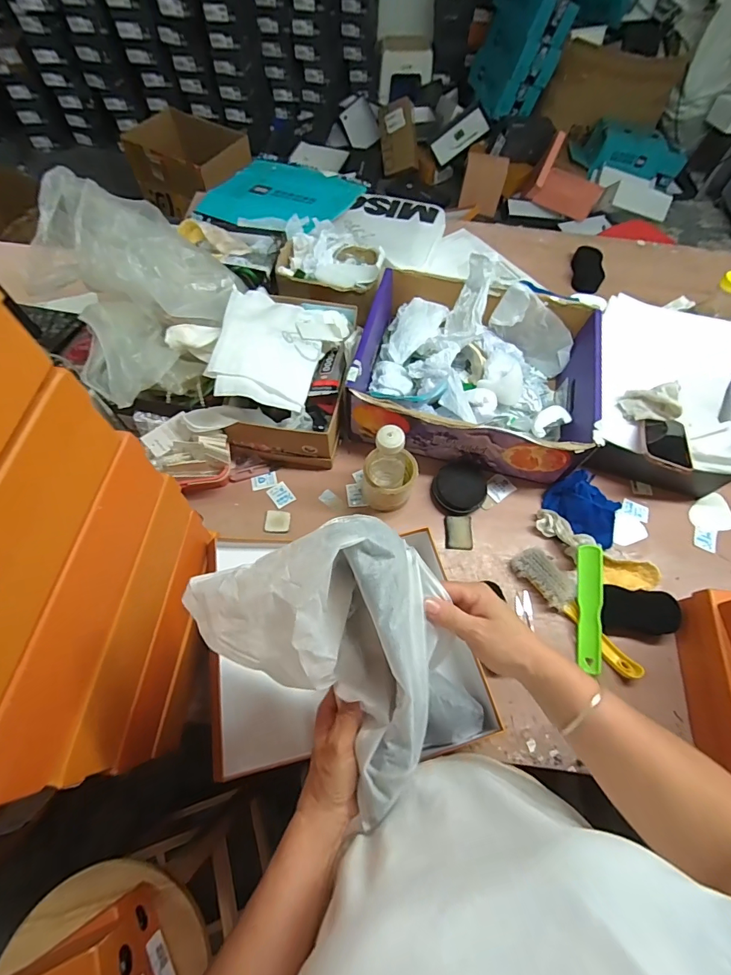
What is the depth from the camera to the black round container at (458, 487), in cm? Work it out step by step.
Opposite edges: (430, 487), (487, 487)
Physical span across the line of sight ~ 10.0 cm
Span in the image = 487 - 430 = 57 px
Focal length ~ 430 px
Depth = focal length * physical span / span in the image = 430 * 10.0 / 57 = 75.4 cm
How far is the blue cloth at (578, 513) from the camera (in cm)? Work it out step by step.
Opposite edges: (544, 492), (612, 544)
Physical span across the line of sight ~ 14.8 cm
Span in the image = sqrt((612 - 544)**2 + (544 - 492)**2) = 86 px
Depth = focal length * physical span / span in the image = 430 * 14.8 / 86 = 74.0 cm
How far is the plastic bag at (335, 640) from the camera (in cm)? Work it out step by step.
Opposite edges: (190, 579), (388, 815)
Physical span across the line of sight ~ 24.8 cm
Span in the image = sqrt((388 - 190)**2 + (815 - 579)**2) = 308 px
Depth = focal length * physical span / span in the image = 430 * 24.8 / 308 = 34.6 cm
